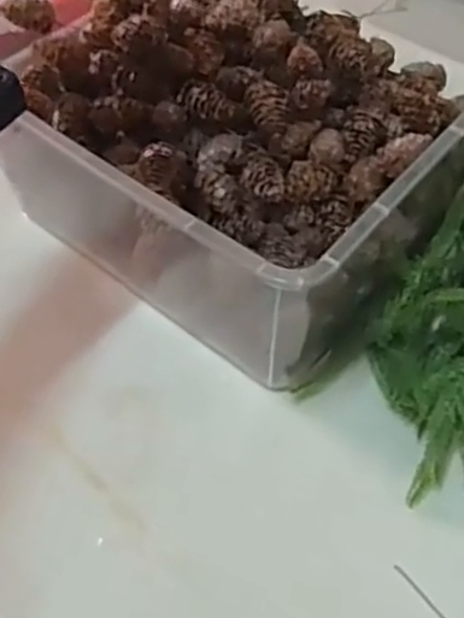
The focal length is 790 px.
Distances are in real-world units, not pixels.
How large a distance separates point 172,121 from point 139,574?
0.264 meters

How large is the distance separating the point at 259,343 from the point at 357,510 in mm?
107

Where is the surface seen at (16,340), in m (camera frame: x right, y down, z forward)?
(-0.138, 0.018, 0.517)

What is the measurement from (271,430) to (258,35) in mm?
252

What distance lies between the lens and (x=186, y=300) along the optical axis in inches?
19.29

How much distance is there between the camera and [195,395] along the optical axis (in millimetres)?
497

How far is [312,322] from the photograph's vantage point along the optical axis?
0.456 metres

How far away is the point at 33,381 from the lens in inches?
19.74

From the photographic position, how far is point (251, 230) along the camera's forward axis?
489 mm

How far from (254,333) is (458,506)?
5.83 inches

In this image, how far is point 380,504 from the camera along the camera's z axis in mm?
458

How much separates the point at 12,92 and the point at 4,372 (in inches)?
8.40

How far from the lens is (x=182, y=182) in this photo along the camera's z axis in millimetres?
479

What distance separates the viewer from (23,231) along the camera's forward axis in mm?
573

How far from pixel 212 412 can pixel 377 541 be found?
0.394ft

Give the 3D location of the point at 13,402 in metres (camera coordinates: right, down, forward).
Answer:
(-0.132, 0.055, 0.493)

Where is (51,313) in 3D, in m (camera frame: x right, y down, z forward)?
(-0.120, 0.001, 0.532)

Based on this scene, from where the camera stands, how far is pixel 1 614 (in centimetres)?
42.3
